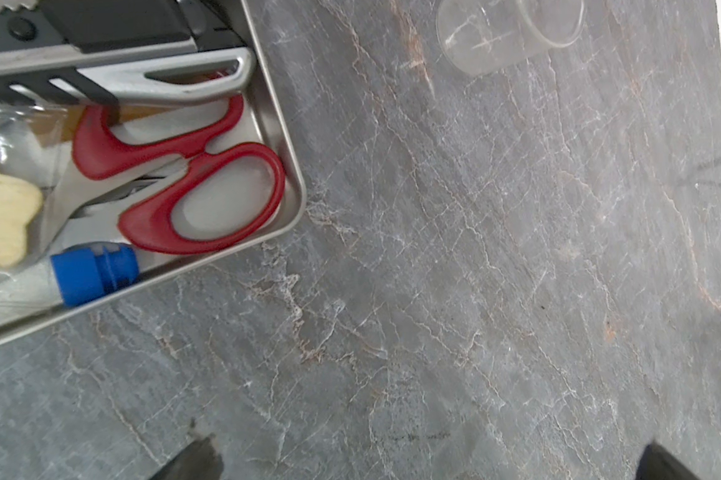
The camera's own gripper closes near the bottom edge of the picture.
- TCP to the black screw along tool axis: 5.7 cm
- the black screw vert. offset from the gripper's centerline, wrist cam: up by 8.2 cm
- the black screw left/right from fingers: left by 10.6 cm
